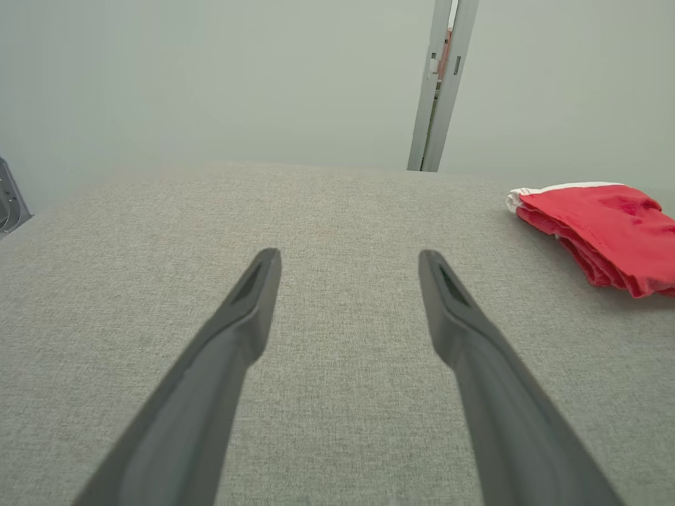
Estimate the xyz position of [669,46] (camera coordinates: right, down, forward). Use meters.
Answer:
(0.689, -0.427, 0.649)

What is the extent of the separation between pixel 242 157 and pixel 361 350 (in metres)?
0.677

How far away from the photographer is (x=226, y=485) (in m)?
0.169

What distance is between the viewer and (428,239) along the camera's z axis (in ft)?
1.069

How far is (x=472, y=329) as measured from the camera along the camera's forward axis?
76 mm

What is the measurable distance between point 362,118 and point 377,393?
25.88 inches

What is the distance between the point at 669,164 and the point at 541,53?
46.3cm

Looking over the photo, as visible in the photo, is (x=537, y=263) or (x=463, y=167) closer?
(x=537, y=263)

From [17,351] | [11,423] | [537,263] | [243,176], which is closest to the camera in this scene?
[11,423]

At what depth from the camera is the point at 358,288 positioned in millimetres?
270

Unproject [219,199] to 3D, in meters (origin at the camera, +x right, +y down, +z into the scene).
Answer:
(-0.131, -0.059, 0.378)

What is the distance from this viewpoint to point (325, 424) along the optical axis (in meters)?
0.192

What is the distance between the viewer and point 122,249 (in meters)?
0.301

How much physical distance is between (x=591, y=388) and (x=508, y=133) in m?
0.689

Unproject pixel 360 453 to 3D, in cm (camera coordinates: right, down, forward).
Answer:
(1.2, 10.6, 18.3)

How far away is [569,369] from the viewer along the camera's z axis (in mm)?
223

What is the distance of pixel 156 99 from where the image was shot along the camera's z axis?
72.0 cm

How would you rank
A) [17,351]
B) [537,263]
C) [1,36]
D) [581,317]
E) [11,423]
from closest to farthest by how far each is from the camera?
[11,423], [17,351], [581,317], [537,263], [1,36]

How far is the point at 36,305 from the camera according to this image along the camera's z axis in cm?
24.6

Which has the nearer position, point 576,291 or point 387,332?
point 387,332

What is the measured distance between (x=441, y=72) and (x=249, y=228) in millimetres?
589

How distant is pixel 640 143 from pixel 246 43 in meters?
0.918

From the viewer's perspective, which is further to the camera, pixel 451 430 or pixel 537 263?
pixel 537 263
